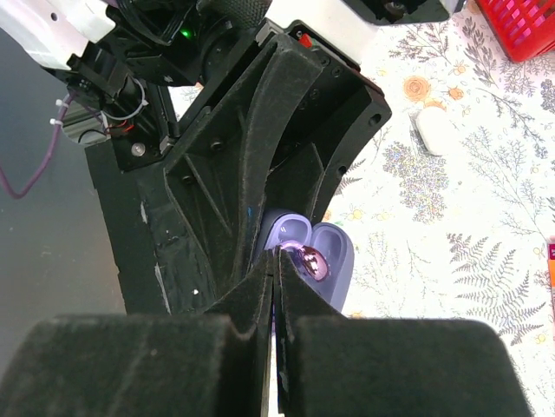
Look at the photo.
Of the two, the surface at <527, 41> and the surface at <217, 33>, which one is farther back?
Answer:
The surface at <527, 41>
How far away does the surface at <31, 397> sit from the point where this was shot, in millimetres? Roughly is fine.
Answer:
30 millimeters
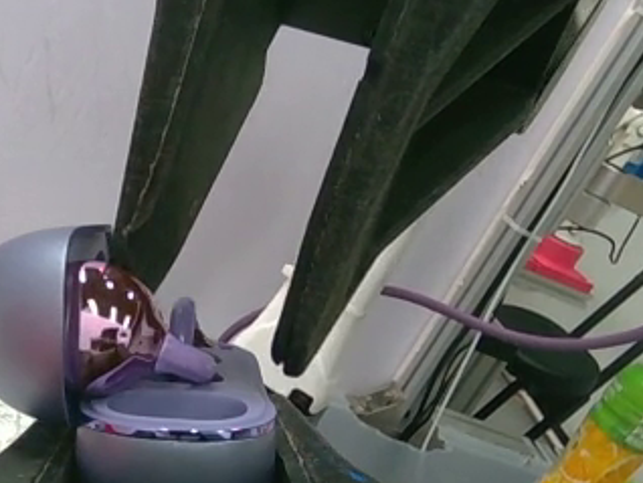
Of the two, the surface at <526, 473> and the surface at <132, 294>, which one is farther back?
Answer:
The surface at <526, 473>
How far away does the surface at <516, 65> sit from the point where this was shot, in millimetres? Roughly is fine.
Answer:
158 millimeters
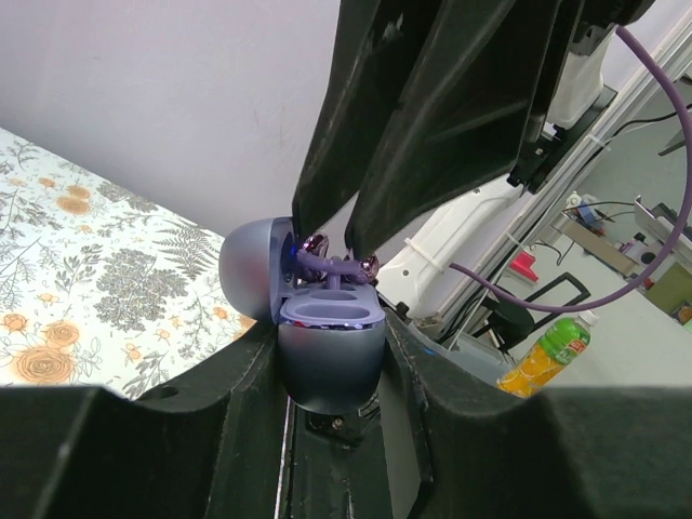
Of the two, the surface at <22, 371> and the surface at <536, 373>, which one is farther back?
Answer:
The surface at <536, 373>
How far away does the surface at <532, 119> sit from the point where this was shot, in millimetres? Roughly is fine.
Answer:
156 millimeters
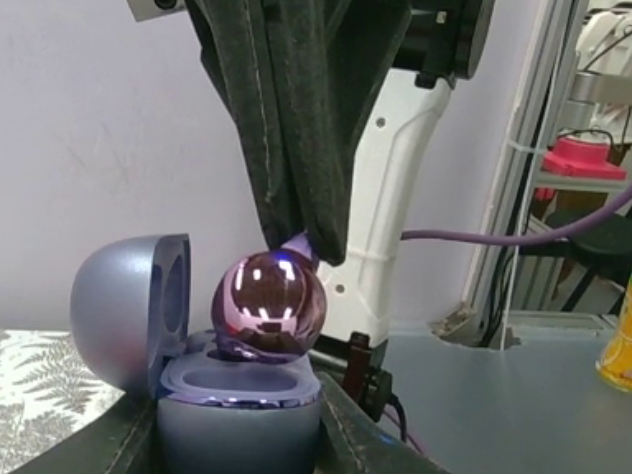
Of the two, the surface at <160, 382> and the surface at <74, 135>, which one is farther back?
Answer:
The surface at <74, 135>
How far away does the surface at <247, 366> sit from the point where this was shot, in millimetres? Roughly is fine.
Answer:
109 millimeters
